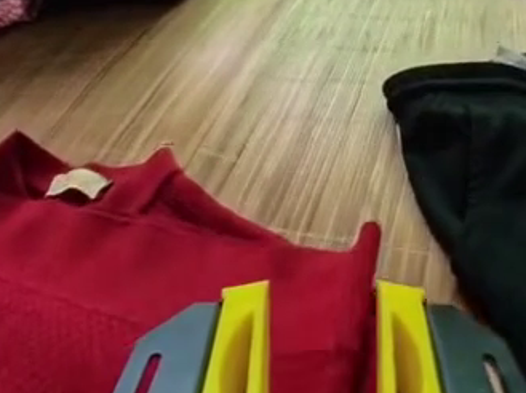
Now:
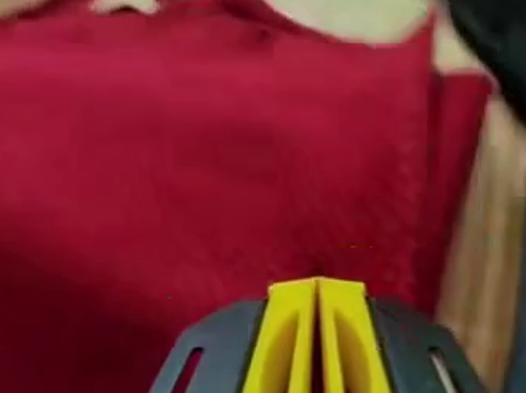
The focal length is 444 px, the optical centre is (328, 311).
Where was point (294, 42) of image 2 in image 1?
[230, 248]
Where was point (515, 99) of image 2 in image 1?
[474, 300]
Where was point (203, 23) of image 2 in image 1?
[141, 223]
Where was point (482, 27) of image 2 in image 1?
[440, 201]
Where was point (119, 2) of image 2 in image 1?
[70, 185]
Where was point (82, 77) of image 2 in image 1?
[26, 303]
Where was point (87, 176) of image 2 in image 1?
out of view
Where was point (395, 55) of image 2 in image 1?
[325, 283]
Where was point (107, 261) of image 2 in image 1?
out of view
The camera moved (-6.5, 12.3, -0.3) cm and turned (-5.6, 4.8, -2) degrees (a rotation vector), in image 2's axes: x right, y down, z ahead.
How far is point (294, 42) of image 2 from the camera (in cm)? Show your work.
Match in image 1: (230, 248)
Lens distortion: too large to triangulate
Depth ≈ 29.0 cm
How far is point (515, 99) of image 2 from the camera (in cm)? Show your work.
Match in image 1: (474, 300)
Lens distortion: too large to triangulate
Depth ≈ 28.8 cm
